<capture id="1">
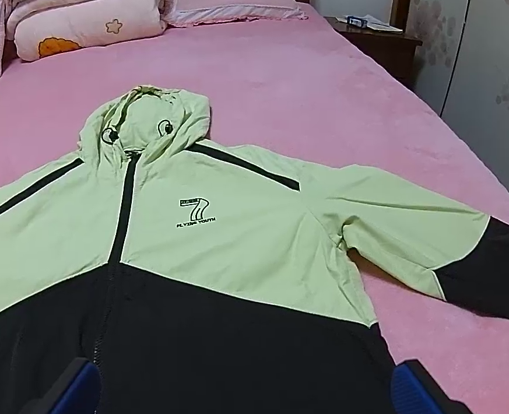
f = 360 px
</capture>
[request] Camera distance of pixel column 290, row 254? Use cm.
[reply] approximately 39.7 cm
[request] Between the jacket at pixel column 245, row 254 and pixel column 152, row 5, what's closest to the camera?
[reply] the jacket at pixel column 245, row 254
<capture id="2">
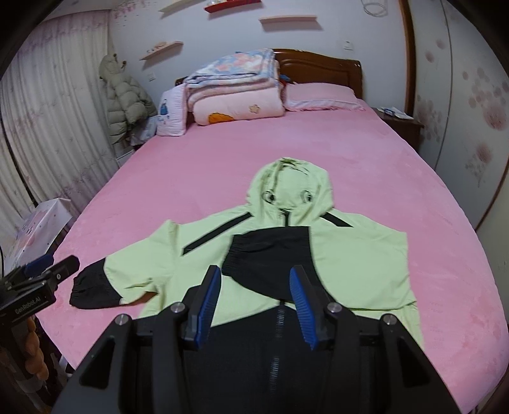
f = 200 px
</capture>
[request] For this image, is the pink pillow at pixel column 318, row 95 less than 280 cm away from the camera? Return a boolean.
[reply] true
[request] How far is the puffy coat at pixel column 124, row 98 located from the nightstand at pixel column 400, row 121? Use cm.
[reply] approximately 234.3 cm
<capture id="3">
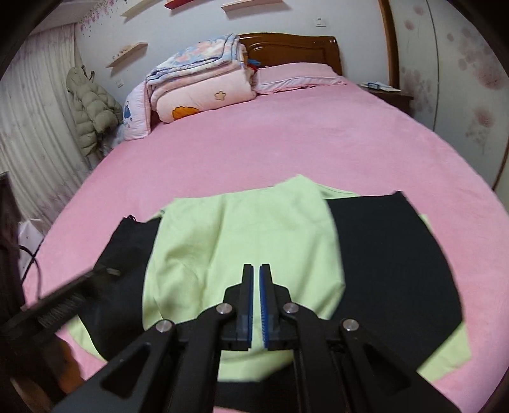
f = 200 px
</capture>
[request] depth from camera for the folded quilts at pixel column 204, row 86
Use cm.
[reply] approximately 89.6 cm
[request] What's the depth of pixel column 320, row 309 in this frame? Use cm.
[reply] approximately 17.0 cm
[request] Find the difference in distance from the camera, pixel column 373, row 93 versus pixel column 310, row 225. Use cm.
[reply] approximately 76.7 cm
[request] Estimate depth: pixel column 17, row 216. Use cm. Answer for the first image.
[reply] approximately 44.7 cm
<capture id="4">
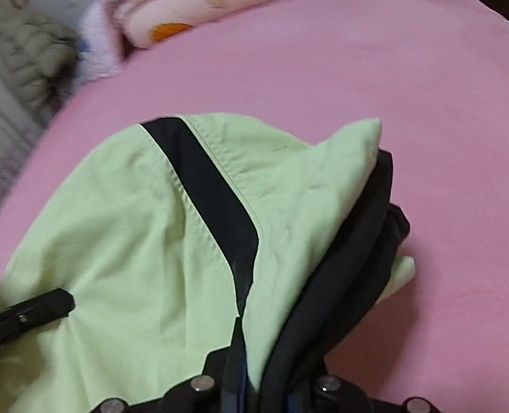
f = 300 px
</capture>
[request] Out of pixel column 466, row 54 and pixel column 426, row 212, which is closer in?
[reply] pixel column 426, row 212
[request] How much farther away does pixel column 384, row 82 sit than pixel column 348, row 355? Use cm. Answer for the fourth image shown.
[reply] approximately 18.8 cm
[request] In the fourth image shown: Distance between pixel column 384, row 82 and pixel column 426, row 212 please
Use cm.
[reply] approximately 23.8 cm
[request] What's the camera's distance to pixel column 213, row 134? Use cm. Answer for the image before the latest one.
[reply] approximately 65.3 cm
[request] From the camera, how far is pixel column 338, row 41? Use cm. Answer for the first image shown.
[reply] approximately 121.1 cm
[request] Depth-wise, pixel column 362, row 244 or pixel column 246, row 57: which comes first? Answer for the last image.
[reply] pixel column 362, row 244
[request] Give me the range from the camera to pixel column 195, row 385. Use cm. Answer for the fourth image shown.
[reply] approximately 7.1 cm
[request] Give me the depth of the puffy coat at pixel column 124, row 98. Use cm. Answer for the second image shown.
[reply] approximately 117.4 cm
